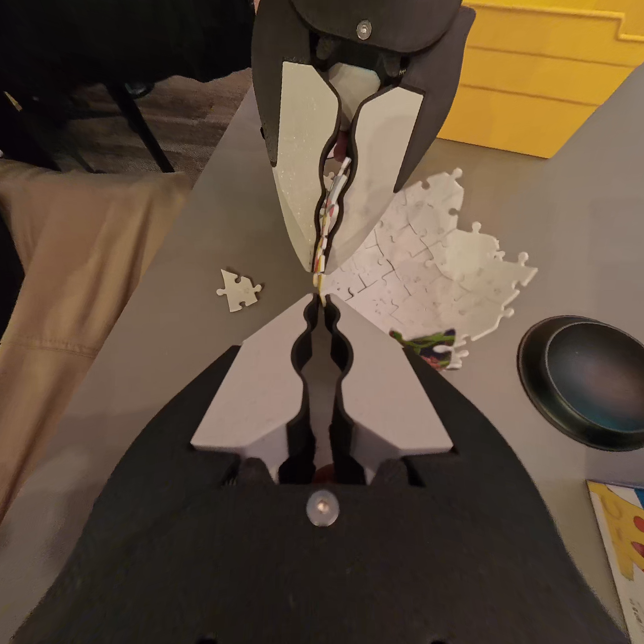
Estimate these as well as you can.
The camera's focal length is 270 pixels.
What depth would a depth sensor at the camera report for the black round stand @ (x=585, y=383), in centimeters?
Approximately 17.3 cm.
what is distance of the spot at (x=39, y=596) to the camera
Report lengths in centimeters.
The depth is 15.2 cm.
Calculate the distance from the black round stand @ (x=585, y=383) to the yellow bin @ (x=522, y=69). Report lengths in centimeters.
Approximately 24.2 cm.
